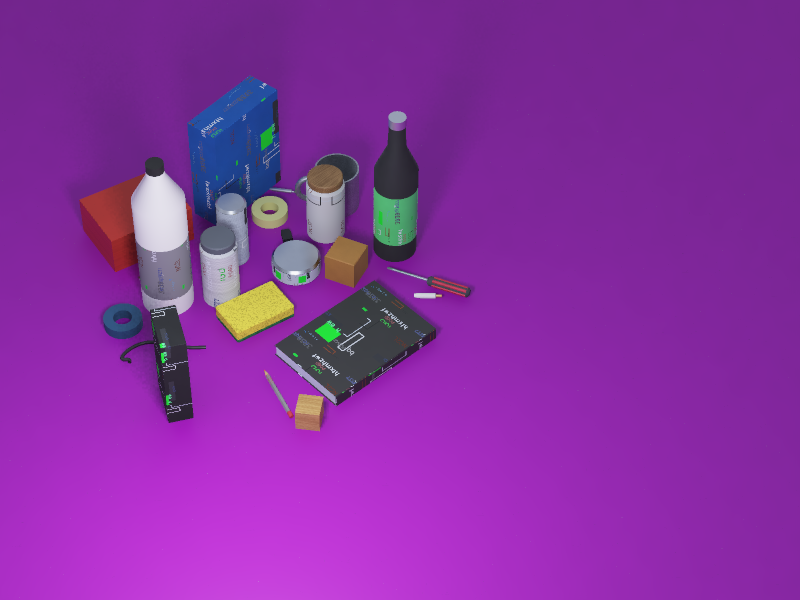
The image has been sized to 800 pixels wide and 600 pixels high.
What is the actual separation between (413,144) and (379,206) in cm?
32.9

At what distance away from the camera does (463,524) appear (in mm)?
2875

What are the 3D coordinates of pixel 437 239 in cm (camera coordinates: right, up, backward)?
(6.7, 10.7, -330.7)

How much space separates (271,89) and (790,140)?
995 millimetres

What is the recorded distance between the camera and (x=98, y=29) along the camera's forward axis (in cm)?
370.3

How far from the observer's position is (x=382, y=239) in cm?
323.6

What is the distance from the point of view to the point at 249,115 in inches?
126.70

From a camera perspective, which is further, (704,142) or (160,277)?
(704,142)

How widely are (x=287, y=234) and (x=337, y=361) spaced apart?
0.328 metres

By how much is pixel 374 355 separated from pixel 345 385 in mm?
81

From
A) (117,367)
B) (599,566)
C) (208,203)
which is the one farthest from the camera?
(208,203)

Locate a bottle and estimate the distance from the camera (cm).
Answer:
(162,240), 303.7 cm

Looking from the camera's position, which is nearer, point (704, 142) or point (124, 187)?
point (124, 187)

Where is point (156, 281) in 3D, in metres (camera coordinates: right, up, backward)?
(-0.406, 0.031, -3.106)

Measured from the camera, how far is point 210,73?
3.614 meters

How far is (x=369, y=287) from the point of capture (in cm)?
319.0

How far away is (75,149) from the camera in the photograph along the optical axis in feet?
11.338

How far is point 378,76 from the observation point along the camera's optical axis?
361.7 cm
